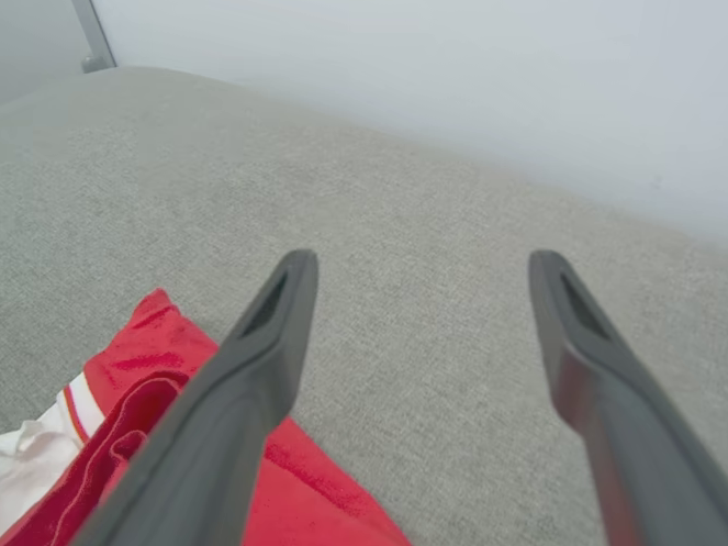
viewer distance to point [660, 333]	29 centimetres
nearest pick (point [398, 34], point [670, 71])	point [670, 71]
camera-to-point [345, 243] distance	36 centimetres
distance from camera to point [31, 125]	54 centimetres
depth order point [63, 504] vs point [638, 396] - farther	point [63, 504]
